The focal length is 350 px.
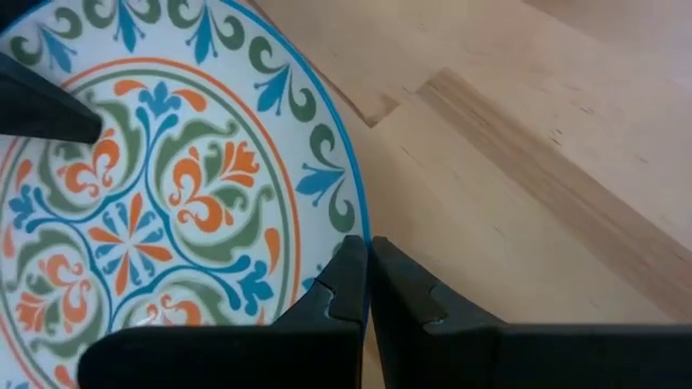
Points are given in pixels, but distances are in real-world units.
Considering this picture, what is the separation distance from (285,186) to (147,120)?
6.9 centimetres

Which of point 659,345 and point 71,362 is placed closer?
point 659,345

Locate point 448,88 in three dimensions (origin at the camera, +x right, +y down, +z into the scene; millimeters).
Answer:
(43, -43, 147)

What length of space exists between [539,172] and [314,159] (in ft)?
0.260

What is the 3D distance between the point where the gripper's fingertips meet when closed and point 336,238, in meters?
0.017

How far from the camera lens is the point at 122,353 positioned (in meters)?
0.034

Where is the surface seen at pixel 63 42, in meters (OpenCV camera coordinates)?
(-0.114, -0.060, 0.141)

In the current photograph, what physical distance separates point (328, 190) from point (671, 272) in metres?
0.106

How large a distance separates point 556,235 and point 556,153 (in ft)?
0.096

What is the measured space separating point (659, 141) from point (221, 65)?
0.157 m

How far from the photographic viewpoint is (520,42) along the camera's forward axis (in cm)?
14.2

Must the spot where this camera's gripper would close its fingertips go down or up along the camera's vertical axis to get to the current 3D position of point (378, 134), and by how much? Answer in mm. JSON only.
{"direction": "up", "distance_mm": 43}

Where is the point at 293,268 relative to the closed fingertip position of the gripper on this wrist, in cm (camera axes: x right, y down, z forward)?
(-2.9, 0.9, 1.6)

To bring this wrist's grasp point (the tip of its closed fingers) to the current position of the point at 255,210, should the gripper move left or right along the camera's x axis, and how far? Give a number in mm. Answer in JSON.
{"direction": "left", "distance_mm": 44}

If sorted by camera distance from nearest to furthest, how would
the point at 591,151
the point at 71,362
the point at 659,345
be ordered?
the point at 659,345 → the point at 591,151 → the point at 71,362

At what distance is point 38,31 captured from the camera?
0.455 feet

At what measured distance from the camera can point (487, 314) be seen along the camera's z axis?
0.206ft

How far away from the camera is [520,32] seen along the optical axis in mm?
144

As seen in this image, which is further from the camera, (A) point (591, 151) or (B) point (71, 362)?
(B) point (71, 362)

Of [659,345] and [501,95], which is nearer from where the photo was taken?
[659,345]

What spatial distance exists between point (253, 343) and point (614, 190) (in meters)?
0.125

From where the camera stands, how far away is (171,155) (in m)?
0.144

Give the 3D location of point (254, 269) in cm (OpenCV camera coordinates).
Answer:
(-3.4, 2.9, 13.0)

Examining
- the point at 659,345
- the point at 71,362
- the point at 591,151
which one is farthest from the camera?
the point at 71,362

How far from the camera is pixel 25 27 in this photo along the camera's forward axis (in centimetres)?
13.8

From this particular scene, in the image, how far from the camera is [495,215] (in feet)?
0.403

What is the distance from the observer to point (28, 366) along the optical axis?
14.0 centimetres
